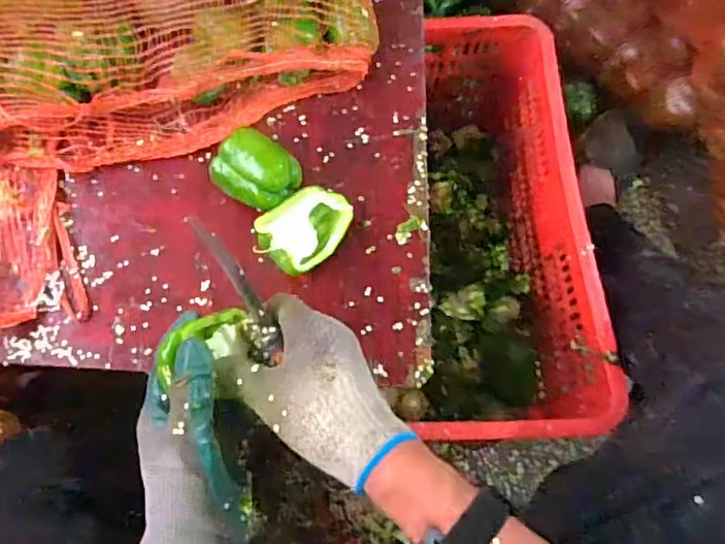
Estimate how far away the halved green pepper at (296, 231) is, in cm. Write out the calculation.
Endpoints: (260, 253), (345, 197)
Physical size ~ 9.9 cm
Size in pixels = sqrt((345 - 260)**2 + (253 - 197)**2) = 102 px
Focal length ~ 580 px
Depth = focal length * physical size / size in pixels = 580 * 9.9 / 102 = 56.3 cm
